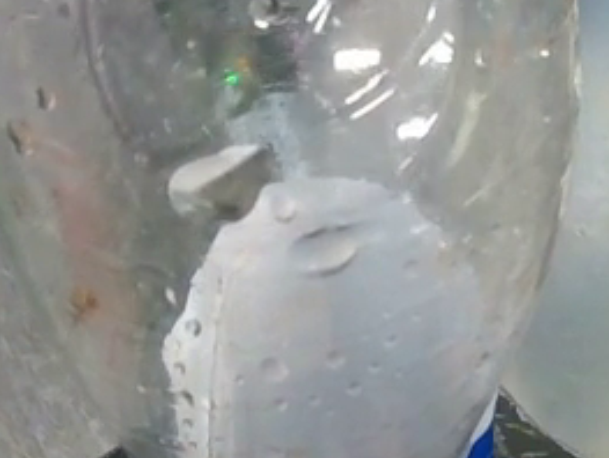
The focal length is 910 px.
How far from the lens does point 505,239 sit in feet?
0.236

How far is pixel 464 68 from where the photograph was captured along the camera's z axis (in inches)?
2.70

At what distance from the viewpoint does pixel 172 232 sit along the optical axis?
6.4 cm

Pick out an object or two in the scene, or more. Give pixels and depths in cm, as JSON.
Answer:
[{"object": "bottle", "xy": [276, 119], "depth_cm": 6.3}]

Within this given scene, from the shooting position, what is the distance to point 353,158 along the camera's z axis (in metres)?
0.064

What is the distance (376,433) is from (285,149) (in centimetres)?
2.2

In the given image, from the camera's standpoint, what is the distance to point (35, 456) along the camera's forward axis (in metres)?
0.444

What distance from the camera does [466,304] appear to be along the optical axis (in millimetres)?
69

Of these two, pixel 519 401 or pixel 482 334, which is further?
pixel 519 401

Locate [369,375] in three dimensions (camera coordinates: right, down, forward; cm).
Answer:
(0.5, 1.1, 6.5)

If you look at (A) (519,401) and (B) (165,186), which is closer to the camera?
(B) (165,186)

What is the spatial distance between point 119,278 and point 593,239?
555 millimetres

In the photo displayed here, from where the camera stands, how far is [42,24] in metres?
0.065

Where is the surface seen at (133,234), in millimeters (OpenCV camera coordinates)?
(-12, 0, 65)

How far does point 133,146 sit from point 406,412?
0.028 meters

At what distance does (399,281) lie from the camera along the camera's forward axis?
0.211 feet

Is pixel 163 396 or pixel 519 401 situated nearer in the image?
pixel 163 396
